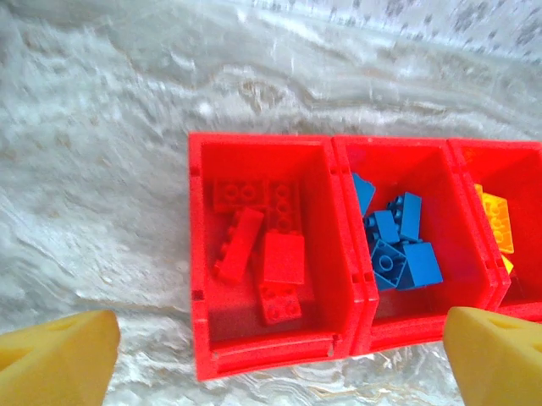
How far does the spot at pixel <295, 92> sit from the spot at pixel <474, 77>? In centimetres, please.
Around 29.3 centimetres, point to point.
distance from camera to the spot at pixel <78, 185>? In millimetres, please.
About 300 millimetres from the camera.
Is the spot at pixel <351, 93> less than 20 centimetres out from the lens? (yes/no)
No
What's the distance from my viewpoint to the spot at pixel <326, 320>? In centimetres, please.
The spot at pixel <326, 320> sits about 27.9 centimetres away.
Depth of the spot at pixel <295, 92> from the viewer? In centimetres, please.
40.0 centimetres.
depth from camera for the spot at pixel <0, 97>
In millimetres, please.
It's about 314 millimetres away.
